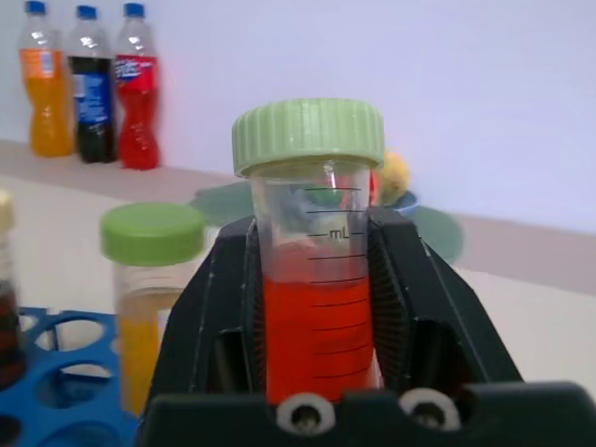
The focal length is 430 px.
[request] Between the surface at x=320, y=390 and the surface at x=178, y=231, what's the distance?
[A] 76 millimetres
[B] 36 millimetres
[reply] [A] 76 millimetres
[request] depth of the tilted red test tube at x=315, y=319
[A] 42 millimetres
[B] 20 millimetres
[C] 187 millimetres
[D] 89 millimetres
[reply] [D] 89 millimetres
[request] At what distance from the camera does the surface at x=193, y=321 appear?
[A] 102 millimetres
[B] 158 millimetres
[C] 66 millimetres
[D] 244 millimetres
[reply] [C] 66 millimetres
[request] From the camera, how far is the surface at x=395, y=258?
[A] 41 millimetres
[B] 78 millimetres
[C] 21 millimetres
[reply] [B] 78 millimetres
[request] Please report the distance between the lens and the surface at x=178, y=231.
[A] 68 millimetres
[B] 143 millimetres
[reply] [B] 143 millimetres
